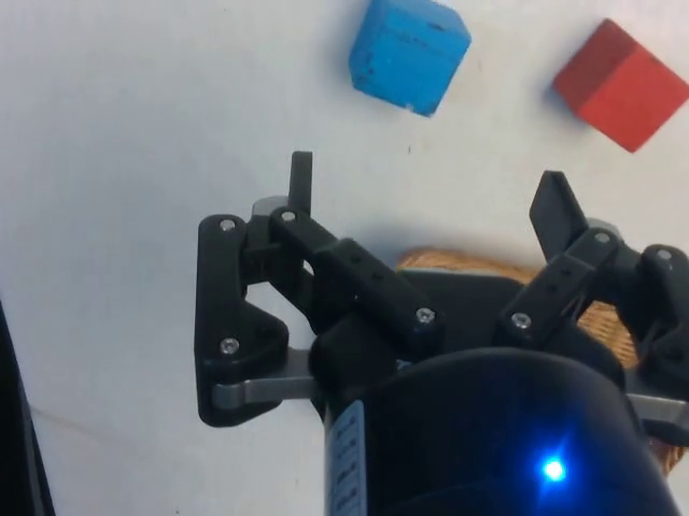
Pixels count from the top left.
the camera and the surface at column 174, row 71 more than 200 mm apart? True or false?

True

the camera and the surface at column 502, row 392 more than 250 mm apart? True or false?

False

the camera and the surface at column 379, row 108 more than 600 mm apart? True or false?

False

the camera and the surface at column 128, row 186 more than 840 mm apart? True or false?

False

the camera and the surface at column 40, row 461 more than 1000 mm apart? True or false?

False

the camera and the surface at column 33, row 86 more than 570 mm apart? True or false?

False

